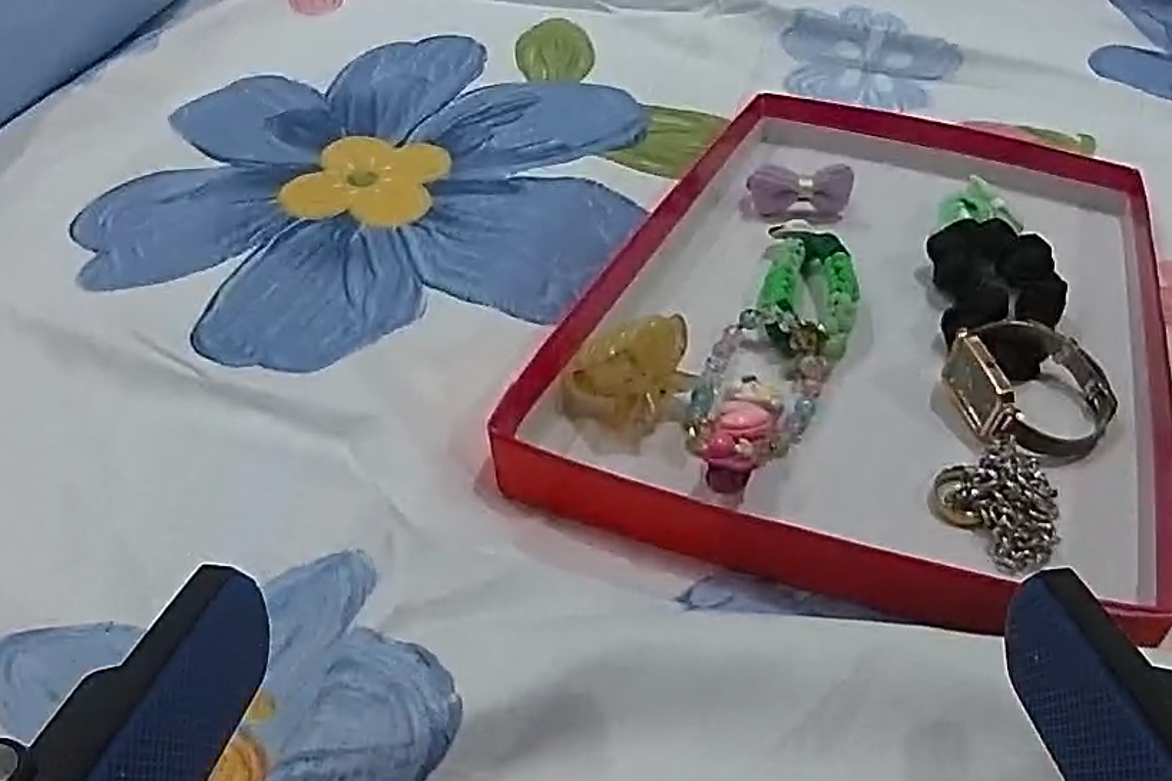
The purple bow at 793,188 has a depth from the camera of 0.405 m.
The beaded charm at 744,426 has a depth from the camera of 0.278 m.
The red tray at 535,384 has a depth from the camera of 0.293 m.
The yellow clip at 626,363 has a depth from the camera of 0.289 m.
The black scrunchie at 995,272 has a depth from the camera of 0.354 m.
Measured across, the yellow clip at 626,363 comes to 0.037 m.
